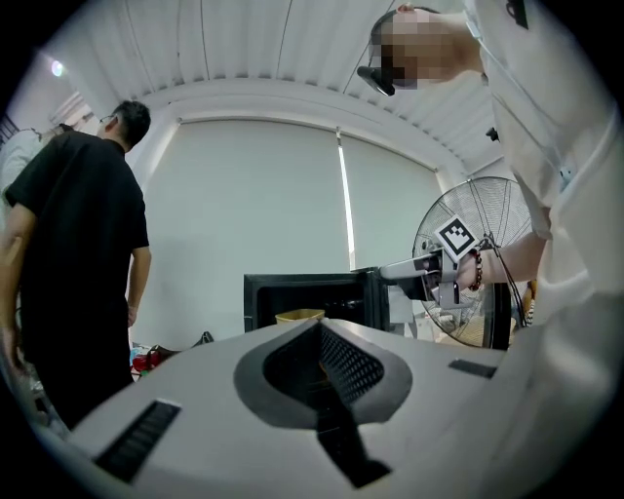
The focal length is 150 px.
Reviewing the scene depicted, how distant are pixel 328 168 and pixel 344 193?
0.945 ft

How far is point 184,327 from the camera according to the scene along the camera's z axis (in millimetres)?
722

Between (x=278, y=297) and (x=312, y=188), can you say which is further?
(x=312, y=188)

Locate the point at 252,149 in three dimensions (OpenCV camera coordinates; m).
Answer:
(-0.538, -0.863, 1.092)

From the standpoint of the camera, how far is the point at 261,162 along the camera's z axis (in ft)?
3.578

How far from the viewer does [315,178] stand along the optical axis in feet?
3.886

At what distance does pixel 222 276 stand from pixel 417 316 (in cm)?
171.8

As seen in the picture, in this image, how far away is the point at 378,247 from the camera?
1216mm

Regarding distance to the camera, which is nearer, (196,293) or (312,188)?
(196,293)

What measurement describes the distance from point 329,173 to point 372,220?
1.884 ft

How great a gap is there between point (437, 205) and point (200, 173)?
159.1 cm

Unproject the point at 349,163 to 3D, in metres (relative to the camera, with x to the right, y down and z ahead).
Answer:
(0.354, -0.843, 1.320)

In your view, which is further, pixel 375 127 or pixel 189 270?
pixel 375 127

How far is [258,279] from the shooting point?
36.4 centimetres

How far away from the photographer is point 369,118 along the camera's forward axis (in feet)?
4.285

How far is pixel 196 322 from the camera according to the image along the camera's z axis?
75.6cm

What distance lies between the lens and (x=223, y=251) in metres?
0.899

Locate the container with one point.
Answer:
(299,316)
